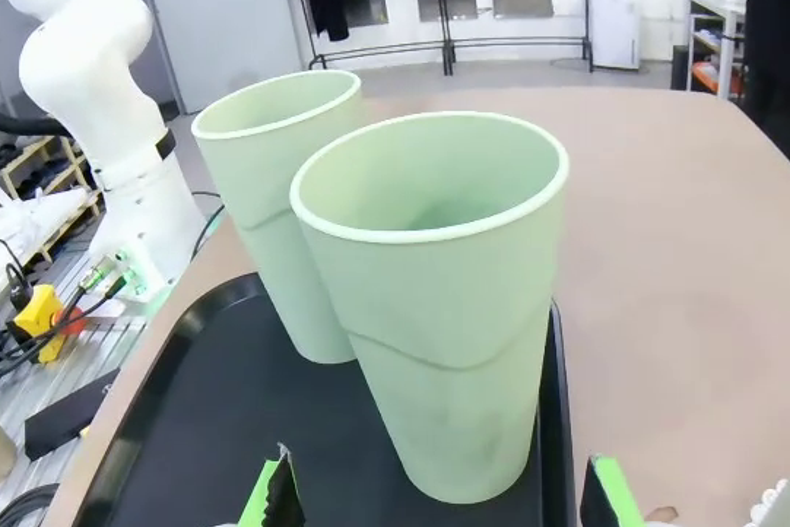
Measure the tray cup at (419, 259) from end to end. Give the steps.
True size ≈ 14.1 cm
Endpoints: (397, 450), (437, 112)
Apparent size = √((437 - 397)² + (450 - 112)²) = 340 px
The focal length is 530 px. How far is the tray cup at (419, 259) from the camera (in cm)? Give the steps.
Distance = focal length × true size / apparent size = 530 × 14.1 / 340 = 22.0 cm
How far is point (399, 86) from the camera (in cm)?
333.5
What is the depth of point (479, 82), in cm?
321.8
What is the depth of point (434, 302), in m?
0.143
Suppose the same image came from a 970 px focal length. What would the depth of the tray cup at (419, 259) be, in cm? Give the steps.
Distance = focal length × true size / apparent size = 970 × 14.1 / 340 = 40.2 cm
